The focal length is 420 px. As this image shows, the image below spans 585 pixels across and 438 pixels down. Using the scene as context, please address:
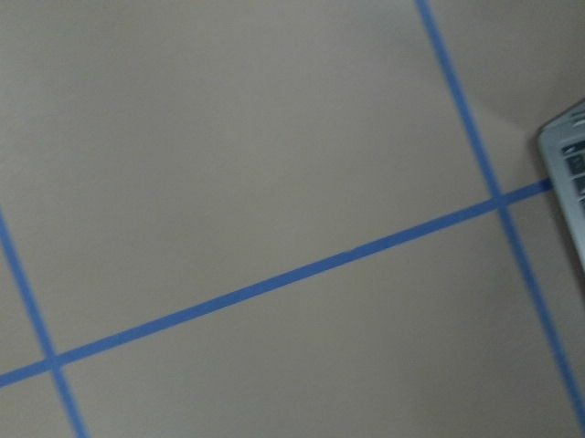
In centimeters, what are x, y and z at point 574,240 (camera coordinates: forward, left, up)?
(36.1, -24.1, -1.7)

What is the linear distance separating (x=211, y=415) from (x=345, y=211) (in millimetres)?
208

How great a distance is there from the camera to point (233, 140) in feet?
1.189

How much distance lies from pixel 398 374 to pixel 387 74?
0.258 metres

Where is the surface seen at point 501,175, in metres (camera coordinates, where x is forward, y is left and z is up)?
(0.366, -0.180, 0.039)

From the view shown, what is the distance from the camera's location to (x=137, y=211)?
36.1 centimetres

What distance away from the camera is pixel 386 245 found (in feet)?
1.193

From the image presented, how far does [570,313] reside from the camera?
1.197 ft

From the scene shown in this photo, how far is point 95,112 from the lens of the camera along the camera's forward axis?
361mm

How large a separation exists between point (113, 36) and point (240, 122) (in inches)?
5.18

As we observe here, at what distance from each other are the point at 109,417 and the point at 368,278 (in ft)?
0.821

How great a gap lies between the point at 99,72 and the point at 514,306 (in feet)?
1.339

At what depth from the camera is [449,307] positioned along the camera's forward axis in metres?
0.364

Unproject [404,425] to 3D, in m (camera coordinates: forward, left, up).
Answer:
(0.362, -0.096, -0.176)

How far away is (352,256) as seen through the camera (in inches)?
14.30

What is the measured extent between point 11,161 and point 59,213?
60 millimetres

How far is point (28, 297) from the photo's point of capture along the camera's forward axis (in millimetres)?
359

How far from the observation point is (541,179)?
1.199 feet
